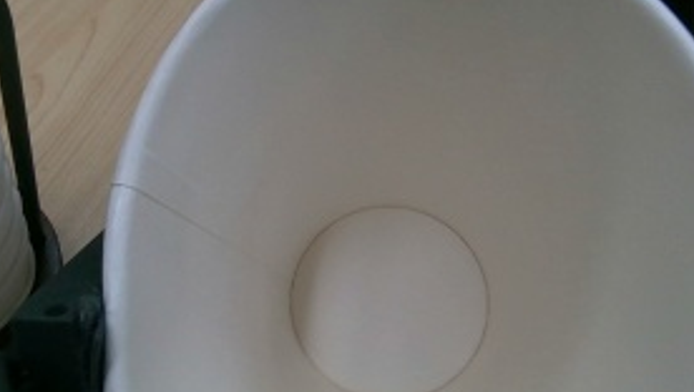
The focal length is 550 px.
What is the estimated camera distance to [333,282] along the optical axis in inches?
5.67

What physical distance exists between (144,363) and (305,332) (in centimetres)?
7.0

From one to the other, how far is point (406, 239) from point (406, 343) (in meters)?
0.026

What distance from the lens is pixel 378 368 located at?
0.136 meters

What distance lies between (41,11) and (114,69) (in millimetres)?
72

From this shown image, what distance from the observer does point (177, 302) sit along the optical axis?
82mm

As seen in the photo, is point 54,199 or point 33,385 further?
point 54,199

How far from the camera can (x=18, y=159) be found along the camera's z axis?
192 mm

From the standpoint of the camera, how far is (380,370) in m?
0.136

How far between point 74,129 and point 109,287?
25.1cm

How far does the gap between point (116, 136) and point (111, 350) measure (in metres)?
0.248

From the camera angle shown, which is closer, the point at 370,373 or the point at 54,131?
the point at 370,373

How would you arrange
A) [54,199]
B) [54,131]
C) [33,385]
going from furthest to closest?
[54,131] → [54,199] → [33,385]

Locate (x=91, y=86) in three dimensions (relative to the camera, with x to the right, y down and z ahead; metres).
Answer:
(-0.147, -0.063, 0.314)

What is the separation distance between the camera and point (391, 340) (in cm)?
13.9

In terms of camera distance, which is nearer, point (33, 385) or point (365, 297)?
point (33, 385)

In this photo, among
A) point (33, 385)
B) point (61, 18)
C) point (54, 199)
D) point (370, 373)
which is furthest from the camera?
point (61, 18)

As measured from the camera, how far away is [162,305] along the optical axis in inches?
3.08

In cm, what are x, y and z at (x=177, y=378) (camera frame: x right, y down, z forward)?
(-2.5, 2.7, 7.8)

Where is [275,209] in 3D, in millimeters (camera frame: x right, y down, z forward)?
(-15, 3, 113)

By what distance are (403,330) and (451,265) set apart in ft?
0.068

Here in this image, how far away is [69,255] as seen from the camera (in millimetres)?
238

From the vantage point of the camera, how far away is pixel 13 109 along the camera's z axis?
0.585ft
